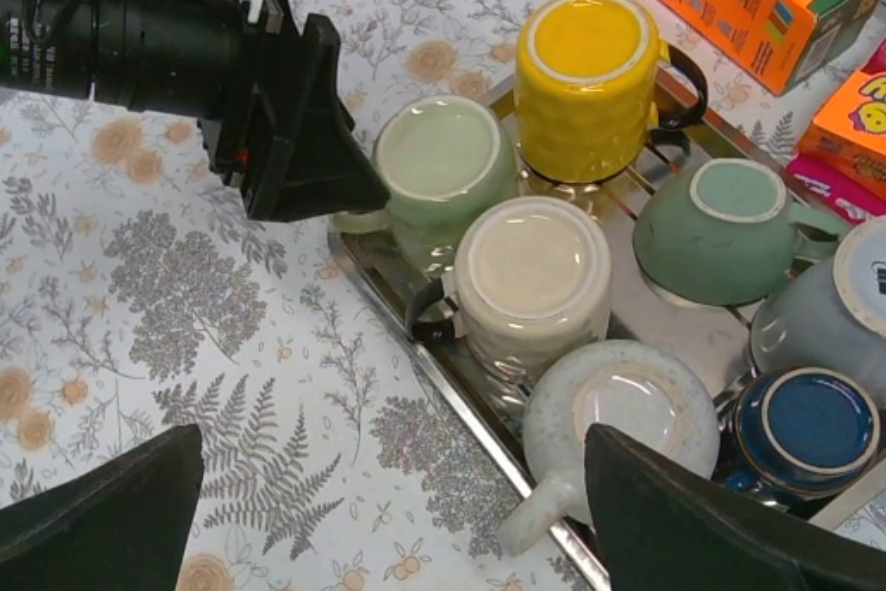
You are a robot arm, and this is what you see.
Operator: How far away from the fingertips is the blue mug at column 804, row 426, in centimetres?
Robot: 24.7 cm.
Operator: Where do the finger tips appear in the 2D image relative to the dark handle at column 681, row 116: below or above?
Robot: In the 2D image, the finger tips are below the dark handle at column 681, row 116.
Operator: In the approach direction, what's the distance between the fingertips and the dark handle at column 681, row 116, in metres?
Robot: 0.325 m or so.
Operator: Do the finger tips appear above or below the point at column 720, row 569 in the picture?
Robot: In the picture, the finger tips are above the point at column 720, row 569.
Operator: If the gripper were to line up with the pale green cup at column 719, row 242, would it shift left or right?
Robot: Right, that's it.
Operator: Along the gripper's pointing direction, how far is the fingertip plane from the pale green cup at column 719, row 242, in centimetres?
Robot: Something like 20.9 cm.
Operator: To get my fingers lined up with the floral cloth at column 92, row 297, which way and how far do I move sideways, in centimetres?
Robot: Around 23.1 cm left.
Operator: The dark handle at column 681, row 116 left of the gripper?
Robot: No.
